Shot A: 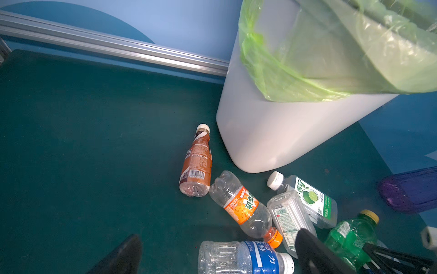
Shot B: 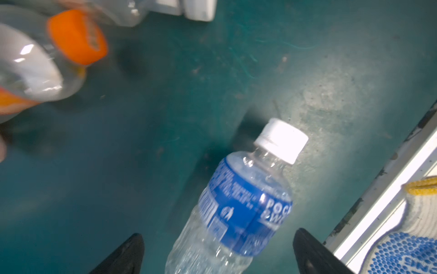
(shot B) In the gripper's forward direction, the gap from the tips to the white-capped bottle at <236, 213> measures 1.1 centimetres.
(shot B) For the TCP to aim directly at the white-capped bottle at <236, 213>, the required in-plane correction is 1.5 centimetres right and 0.3 centimetres up.
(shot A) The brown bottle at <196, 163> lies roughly 19.0 centimetres from the fingertips.
